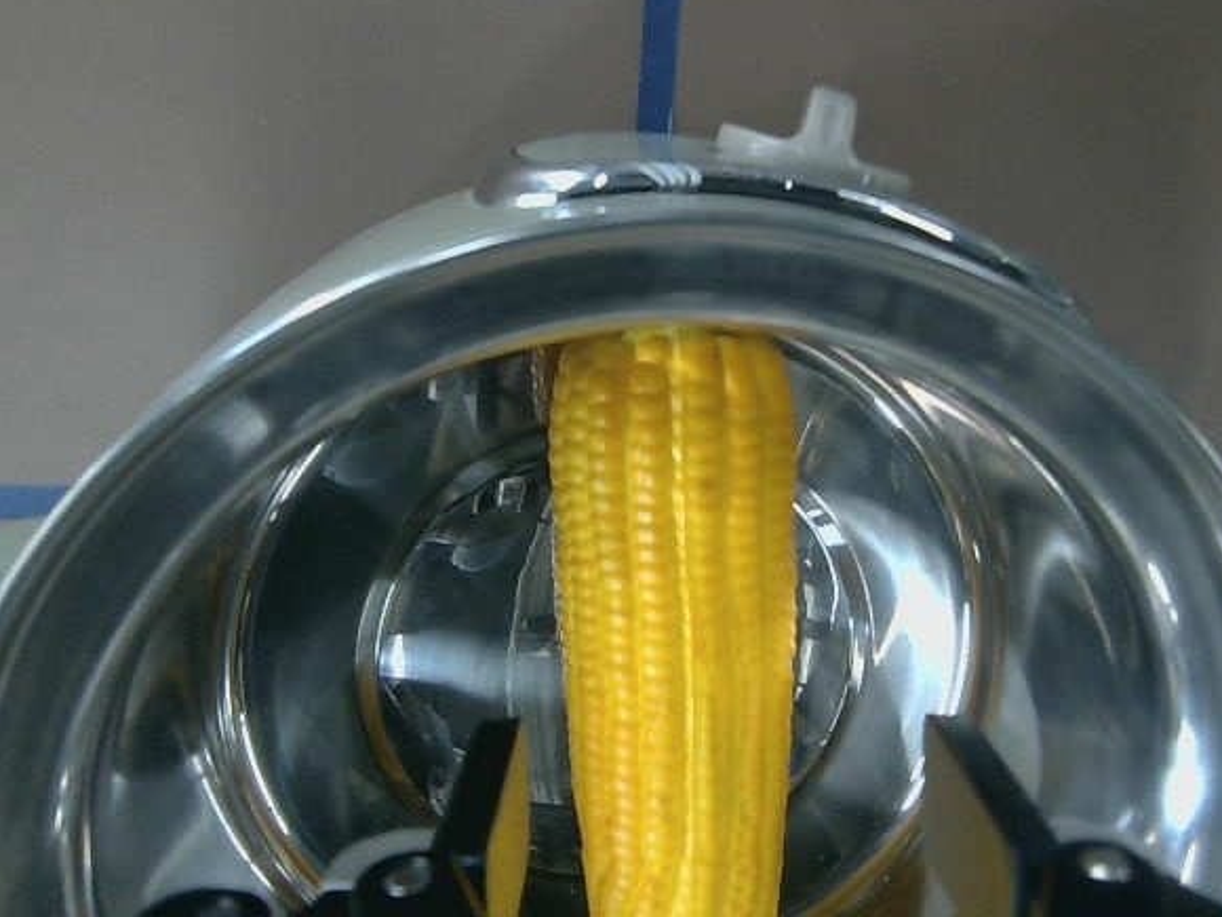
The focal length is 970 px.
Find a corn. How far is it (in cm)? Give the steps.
Location: (673, 458)
Endpoints: (563, 621), (795, 621)
Size in pixels = 795 - 563 = 232 px
Physical size ≈ 4.9 cm
Depth = focal length × physical size / size in pixels = 970 × 4.9 / 232 = 20.5 cm
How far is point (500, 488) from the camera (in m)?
0.24
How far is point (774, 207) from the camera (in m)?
0.15
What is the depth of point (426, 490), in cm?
24.1
